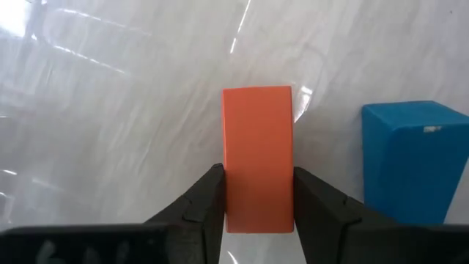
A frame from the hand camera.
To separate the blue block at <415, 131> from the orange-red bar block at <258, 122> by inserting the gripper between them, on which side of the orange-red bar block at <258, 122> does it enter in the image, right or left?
Right.
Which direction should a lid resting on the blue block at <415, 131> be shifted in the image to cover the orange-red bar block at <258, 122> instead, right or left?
Left.
